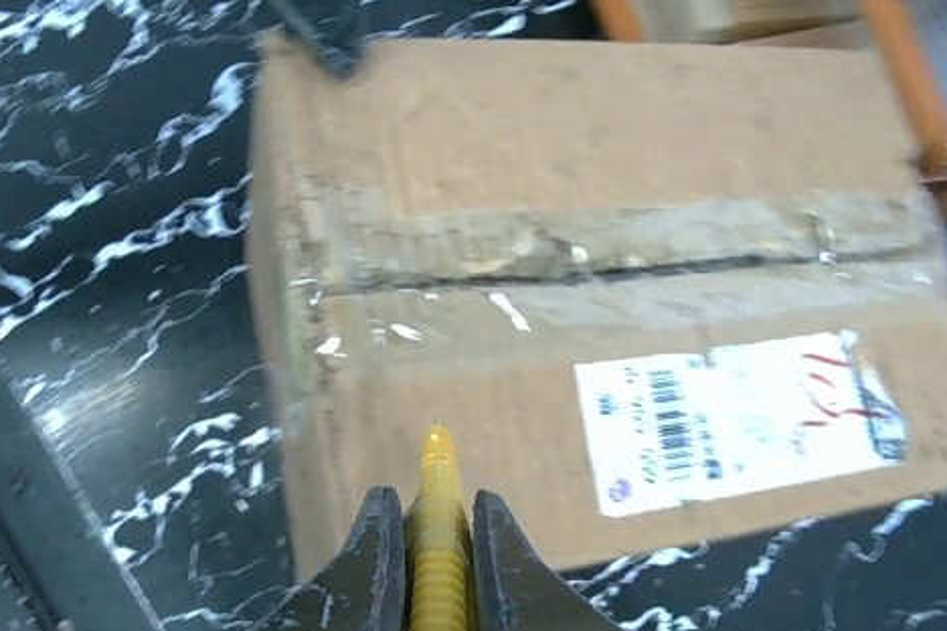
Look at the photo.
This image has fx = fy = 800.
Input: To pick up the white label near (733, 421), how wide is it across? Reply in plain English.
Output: Edge to edge, the white label near (733, 421) spans 5.1 centimeters.
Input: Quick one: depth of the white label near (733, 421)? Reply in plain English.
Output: The white label near (733, 421) is at a depth of 27.3 centimeters.
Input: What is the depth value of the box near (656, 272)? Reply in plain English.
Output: The camera is separated from the box near (656, 272) by 27.8 centimeters.
